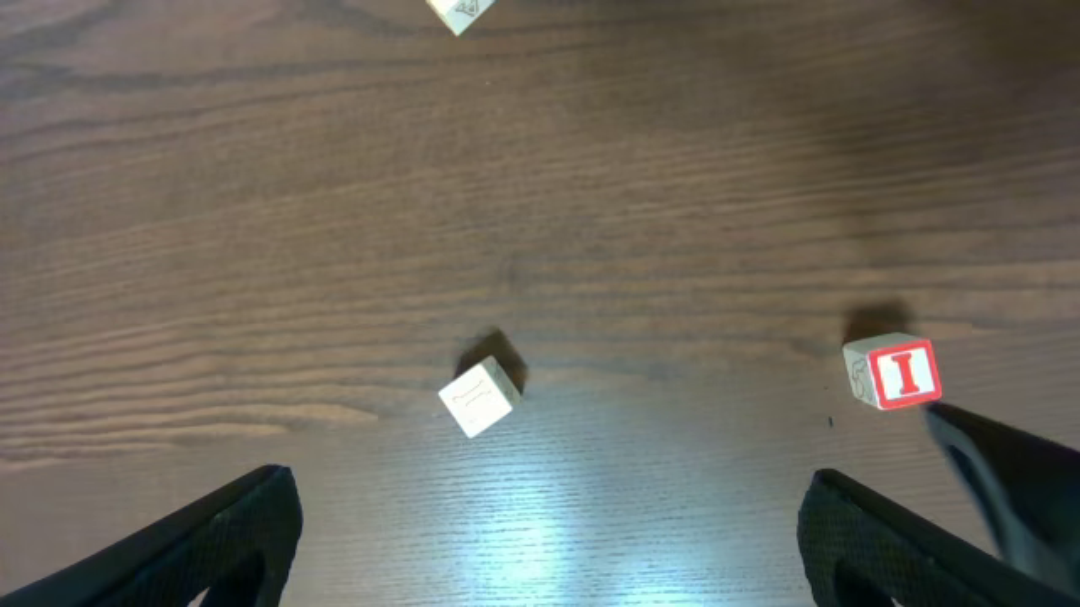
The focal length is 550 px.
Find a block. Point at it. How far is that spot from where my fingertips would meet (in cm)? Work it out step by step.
Where the fingertips would meet: pixel (538, 497), depth ≈ 9.5 cm
Block: pixel (890, 361), depth ≈ 26.4 cm
Forward = object depth − fingertip depth = 26.4 − 9.5 = 16.9 cm
Right of the fingertips ≈ 16.9 cm
Down from the fingertips ≈ -0.6 cm
Distance = √(forward² + right² + down²) = √(16.9² + 16.9² + (-0.6)²) = 23.9 cm
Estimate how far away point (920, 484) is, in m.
0.29
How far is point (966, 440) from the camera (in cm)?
15.5
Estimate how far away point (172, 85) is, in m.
0.34
